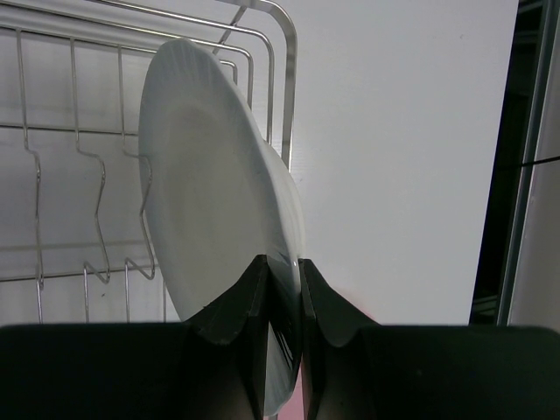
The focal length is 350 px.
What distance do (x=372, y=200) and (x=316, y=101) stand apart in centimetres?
13.5

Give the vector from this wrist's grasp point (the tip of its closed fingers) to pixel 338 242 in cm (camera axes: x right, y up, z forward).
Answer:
(6.3, -1.2, 25.0)

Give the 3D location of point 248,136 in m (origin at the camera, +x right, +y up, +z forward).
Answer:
(-0.015, 0.030, 0.132)

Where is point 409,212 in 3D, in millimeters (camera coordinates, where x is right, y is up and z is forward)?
(158, 3, 440)

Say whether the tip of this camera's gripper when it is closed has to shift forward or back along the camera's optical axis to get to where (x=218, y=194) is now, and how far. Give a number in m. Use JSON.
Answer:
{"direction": "forward", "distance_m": 0.044}

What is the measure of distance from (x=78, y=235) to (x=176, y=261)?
11.0 centimetres

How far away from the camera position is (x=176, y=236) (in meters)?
0.23

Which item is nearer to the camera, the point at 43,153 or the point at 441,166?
the point at 43,153

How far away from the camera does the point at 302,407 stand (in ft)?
1.34

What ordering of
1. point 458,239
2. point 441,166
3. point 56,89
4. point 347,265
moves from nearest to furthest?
point 56,89 → point 347,265 → point 441,166 → point 458,239

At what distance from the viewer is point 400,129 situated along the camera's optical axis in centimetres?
41.1

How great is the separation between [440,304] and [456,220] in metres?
0.12

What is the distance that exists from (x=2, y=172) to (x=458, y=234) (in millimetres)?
519

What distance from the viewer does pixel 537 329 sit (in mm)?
34

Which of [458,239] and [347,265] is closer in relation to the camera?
[347,265]

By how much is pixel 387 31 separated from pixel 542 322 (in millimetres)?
599

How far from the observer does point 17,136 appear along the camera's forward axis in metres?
0.25

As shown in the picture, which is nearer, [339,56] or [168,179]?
[168,179]

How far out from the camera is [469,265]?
20.16 inches

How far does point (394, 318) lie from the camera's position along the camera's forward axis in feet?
1.51

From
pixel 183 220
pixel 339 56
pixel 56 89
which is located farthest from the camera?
pixel 339 56

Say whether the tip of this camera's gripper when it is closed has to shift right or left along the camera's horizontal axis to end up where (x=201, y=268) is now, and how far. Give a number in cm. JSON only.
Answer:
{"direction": "left", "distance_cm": 5.0}

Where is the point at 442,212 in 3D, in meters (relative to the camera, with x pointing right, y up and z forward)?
(0.212, 0.003, 0.467)

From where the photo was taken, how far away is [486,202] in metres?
0.50

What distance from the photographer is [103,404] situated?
0.03 metres

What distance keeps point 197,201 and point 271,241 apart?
0.10 metres

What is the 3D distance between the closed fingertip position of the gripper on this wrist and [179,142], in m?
0.10
